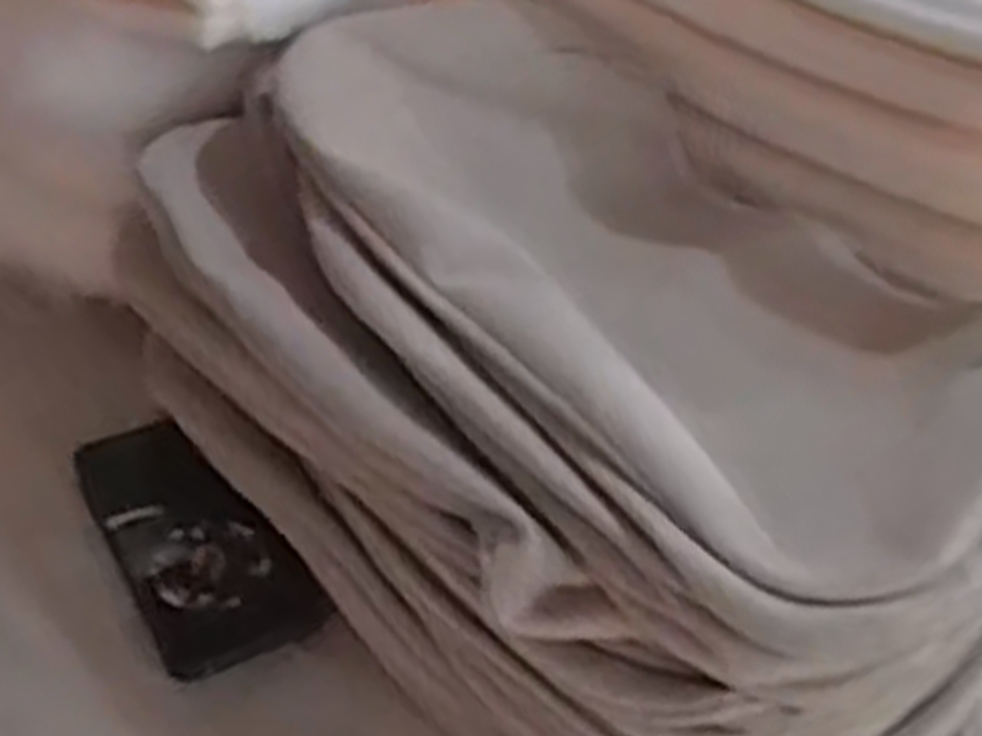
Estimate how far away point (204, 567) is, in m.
0.731
